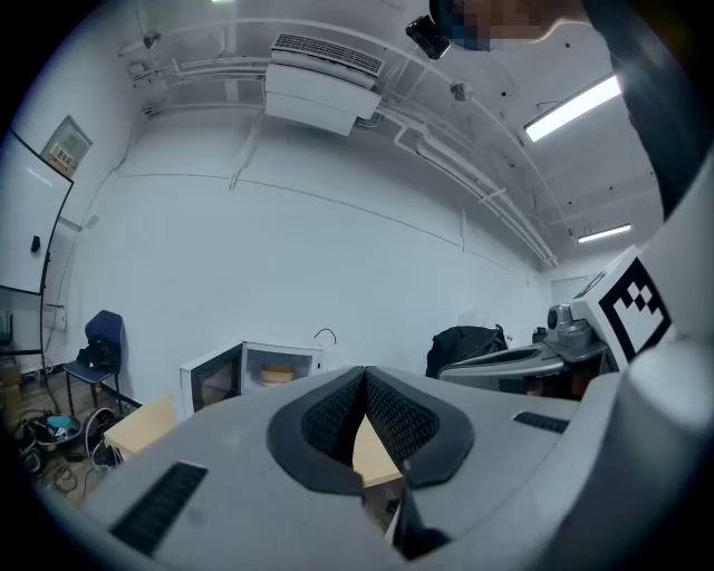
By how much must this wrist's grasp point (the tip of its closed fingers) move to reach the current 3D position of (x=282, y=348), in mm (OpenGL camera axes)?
(-307, -196, -498)

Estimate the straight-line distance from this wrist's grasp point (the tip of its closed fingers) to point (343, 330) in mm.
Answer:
1176

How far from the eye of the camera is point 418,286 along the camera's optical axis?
5.090 ft

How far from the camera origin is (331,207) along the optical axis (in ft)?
4.36

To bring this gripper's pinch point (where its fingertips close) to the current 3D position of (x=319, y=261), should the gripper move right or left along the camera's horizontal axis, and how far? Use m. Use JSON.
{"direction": "left", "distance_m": 0.303}

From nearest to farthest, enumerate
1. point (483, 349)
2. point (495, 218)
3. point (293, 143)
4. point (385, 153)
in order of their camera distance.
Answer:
point (483, 349) → point (293, 143) → point (385, 153) → point (495, 218)

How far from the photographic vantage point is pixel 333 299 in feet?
4.08

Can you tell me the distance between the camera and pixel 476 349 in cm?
75.0

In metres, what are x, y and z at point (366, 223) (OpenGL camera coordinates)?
(0.066, 0.542, -1.426)

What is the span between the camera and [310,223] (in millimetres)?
1248

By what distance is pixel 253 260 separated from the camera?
1.06m

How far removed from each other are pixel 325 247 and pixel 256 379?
98.3 cm

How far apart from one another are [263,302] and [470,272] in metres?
2.21

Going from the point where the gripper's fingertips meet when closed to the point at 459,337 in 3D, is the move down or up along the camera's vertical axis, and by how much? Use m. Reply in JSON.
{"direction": "down", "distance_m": 0.251}

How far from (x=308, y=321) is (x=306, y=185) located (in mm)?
1112

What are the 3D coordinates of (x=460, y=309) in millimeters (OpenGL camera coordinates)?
(1151, -276, -1740)

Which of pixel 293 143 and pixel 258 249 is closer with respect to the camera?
pixel 258 249

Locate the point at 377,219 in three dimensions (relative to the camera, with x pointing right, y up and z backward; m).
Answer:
(0.171, 0.606, -1.475)

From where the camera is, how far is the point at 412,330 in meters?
1.47

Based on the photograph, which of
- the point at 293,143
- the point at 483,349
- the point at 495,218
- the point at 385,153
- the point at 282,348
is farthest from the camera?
the point at 495,218

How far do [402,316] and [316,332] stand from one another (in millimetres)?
744

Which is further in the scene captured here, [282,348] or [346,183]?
[346,183]

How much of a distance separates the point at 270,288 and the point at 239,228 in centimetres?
51.0

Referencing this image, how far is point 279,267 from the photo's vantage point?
112.5 cm

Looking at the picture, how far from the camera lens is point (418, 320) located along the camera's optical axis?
1.51m

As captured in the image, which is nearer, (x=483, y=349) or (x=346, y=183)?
(x=483, y=349)

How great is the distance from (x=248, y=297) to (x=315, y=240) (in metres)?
0.64
